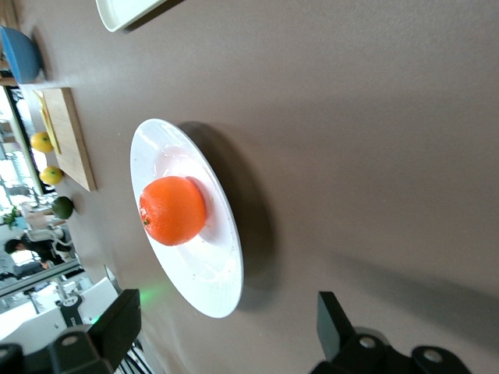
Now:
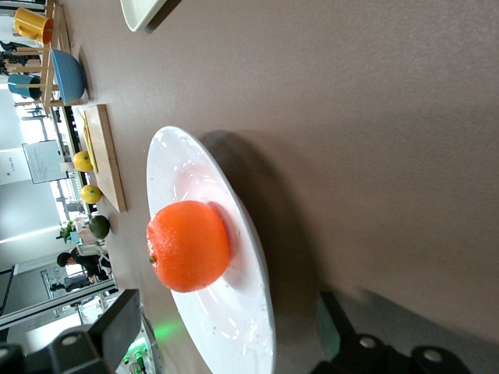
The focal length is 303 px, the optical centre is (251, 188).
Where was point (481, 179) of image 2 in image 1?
[351, 156]
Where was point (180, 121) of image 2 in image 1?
[158, 110]
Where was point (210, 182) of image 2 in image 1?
[188, 161]
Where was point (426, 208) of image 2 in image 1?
[328, 173]
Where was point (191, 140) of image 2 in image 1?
[173, 129]
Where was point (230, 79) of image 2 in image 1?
[203, 83]
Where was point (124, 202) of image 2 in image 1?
[93, 181]
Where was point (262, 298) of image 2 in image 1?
[233, 238]
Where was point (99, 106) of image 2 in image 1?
[63, 89]
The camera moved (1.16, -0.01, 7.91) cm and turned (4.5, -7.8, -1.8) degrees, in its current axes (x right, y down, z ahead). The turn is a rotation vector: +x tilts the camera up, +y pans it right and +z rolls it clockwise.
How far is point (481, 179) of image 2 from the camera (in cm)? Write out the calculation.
In image 1: (351, 156)
Lens distortion: small
With the camera's turn undone = (351, 156) rotated by (-4.5, 7.8, 1.8) degrees = (399, 183)
Shift in x = 399 - 481 = -82 px
Pixels from centre = 399 - 251 = 148 px
Depth = (focal length * move right - pixels from centre * move ahead) / shift = (303 * 1.16 - 148 * 7.91) / (-82) = (351.48 - 1170.68) / (-82) = -819.2 / (-82) = 10.0 cm
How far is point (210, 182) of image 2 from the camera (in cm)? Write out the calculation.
In image 1: (188, 161)
Lens distortion: small
With the camera's turn undone = (188, 161) rotated by (-4.5, 7.8, 1.8) degrees = (231, 184)
Shift in x = 231 - 210 = 21 px
Pixels from centre = 231 - 251 = -20 px
Depth = (focal length * move right - pixels from centre * move ahead) / shift = (303 * 1.16 - (-20) * 7.91) / 21 = (351.48 - (-158.2)) / 21 = 509.68 / 21 = 24.3 cm
